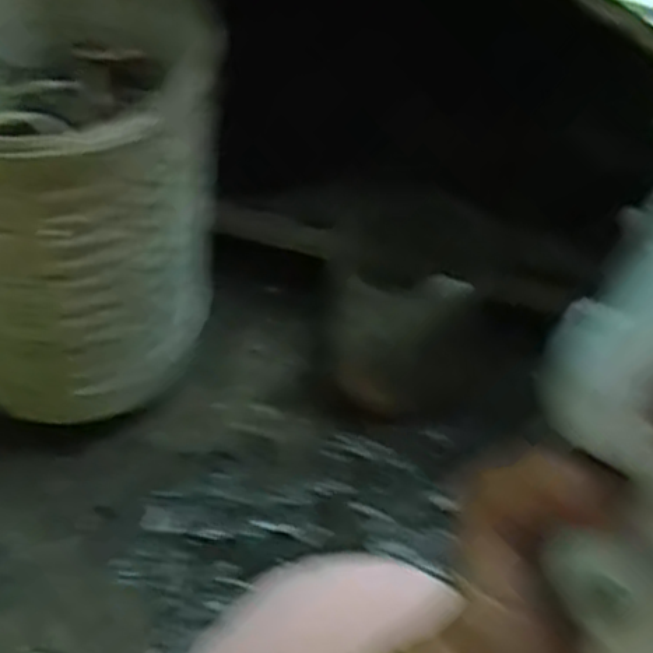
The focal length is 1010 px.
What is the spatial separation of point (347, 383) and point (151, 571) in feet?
0.81

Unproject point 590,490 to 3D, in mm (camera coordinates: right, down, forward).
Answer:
(72, 46, 292)

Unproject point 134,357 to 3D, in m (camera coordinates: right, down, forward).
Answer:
(-0.168, 0.027, 0.868)

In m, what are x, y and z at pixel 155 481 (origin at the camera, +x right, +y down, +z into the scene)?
(-0.159, 0.144, 0.920)

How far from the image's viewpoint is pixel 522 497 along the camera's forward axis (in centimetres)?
30.7

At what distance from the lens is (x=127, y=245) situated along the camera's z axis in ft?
2.46

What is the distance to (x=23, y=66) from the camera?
852 mm

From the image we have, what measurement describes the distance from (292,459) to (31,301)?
0.30 metres

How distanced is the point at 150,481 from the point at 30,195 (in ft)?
1.10

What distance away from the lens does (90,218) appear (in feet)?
2.34

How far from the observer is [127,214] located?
72.0cm

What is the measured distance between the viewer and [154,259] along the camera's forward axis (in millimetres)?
798

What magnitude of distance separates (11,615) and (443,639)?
2.017ft

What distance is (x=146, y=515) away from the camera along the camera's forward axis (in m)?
0.90

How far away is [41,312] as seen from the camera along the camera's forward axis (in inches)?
30.14

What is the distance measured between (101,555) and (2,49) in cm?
44.8

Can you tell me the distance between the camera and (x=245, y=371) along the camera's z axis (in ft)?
3.34

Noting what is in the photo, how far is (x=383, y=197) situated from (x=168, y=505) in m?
0.34
